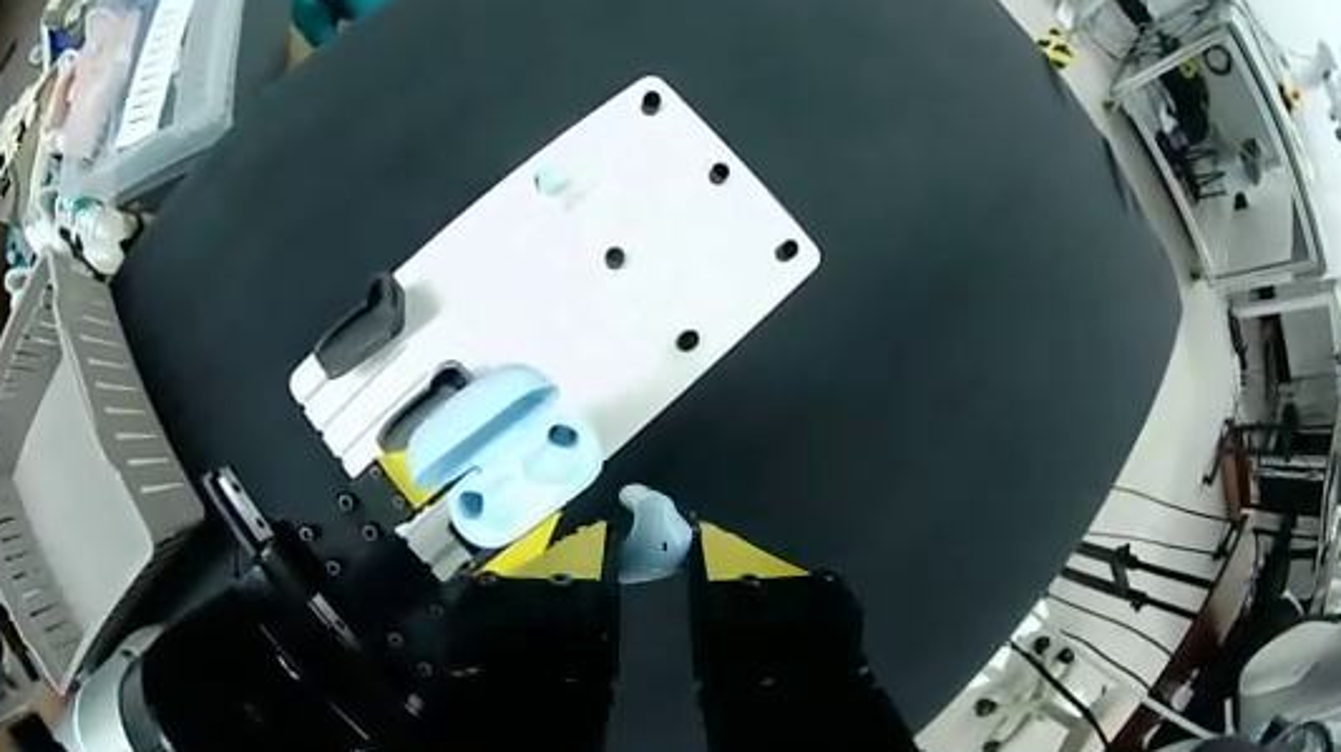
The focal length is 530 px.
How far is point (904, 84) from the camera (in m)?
0.34
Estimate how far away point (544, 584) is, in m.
0.09
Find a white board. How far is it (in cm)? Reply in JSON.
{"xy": [514, 287], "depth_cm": 28.6}
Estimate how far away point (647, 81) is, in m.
0.31
